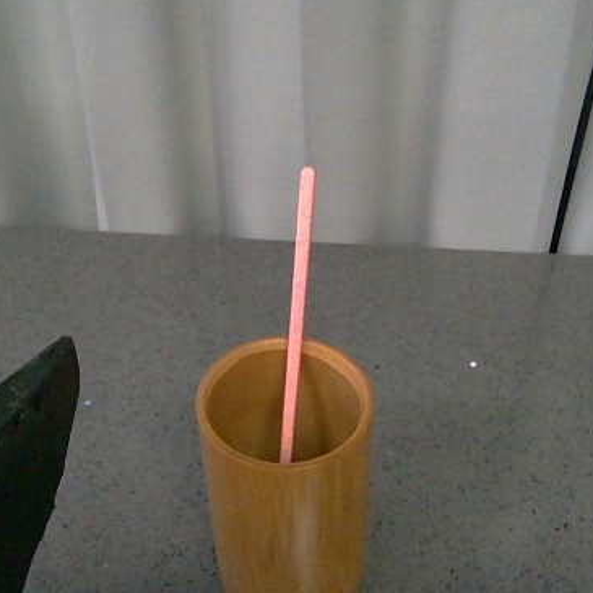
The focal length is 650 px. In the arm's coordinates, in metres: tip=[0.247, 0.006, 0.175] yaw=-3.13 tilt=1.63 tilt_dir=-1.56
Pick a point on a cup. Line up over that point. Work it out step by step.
Cup: at (290, 520)
Where the gripper would land: below the picture
Gap right in the picture ≈ -0.009 m
Gap up in the picture ≈ 0.105 m
Picture right, in the arm's axes = (cos(yaw), sin(yaw)) = (cos(-3.13), sin(-3.13)) = (-1.000, -0.012)
Picture up, in the arm's axes = (-sin(yaw), cos(yaw)) = (0.012, -1.000)
Move = gap right × picture right + gap up × picture up = -0.009 × (-1.000, -0.012) + 0.105 × (0.012, -1.000) = (0.010, -0.105) m
Target = tip + move = (0.247, 0.006) + (0.010, -0.105) = (0.257, -0.099) m
Length of the move = √(0.010² + (-0.105)²) = 0.105 m
Lined up before the move (within 0.02 m)? 0.105 ≥ 0.02, so no
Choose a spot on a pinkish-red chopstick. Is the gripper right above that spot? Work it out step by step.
Pinkish-red chopstick: at (290, 374)
Where the gripper would land: below the picture
Gap right in the picture ≈ -0.008 m
Gap up in the picture ≈ 0.164 m
Picture right, in the arm's axes = (cos(yaw), sin(yaw)) = (cos(-3.13), sin(-3.13)) = (-1.000, -0.012)
Picture up, in the arm's axes = (-sin(yaw), cos(yaw)) = (0.012, -1.000)
Move = gap right × picture right + gap up × picture up = -0.008 × (-1.000, -0.012) + 0.164 × (0.012, -1.000) = (0.010, -0.164) m
Target = tip + move = (0.247, 0.006) + (0.010, -0.164) = (0.257, -0.158) m
Length of the move = √(0.010² + (-0.164)²) = 0.164 m
Lined up (within 0.02 m)? 0.164 ≥ 0.02, so no
